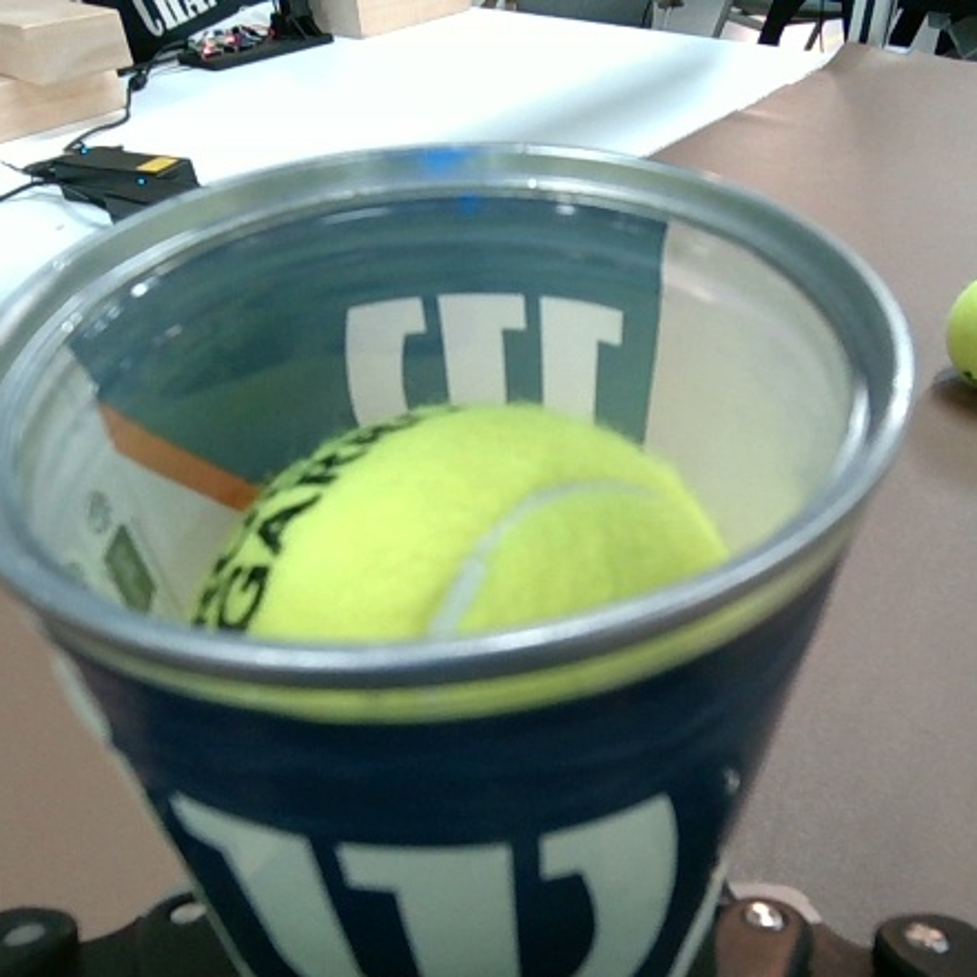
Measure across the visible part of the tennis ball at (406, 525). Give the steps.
Actual size ≈ 5.8 cm
Edge pixels: (227, 548), (684, 491)
Size in pixels = √((684 - 227)² + (548 - 491)²) = 461 px
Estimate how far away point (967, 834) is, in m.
0.26
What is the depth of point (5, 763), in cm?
28.0
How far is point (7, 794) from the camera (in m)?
0.27
